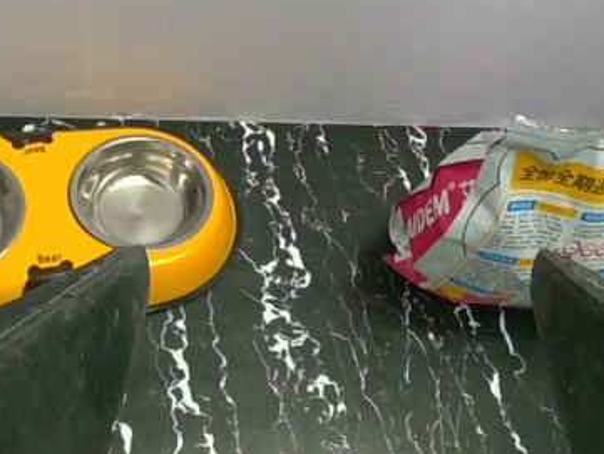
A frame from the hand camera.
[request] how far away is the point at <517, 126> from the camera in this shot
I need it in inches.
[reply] 19.0 in
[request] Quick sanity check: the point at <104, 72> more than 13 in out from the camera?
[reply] yes
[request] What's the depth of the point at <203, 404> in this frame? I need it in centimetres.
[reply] 60.3 cm
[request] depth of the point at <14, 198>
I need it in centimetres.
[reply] 60.7 cm
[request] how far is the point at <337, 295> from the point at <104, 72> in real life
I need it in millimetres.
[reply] 332 mm
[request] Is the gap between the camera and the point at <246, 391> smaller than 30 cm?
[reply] no
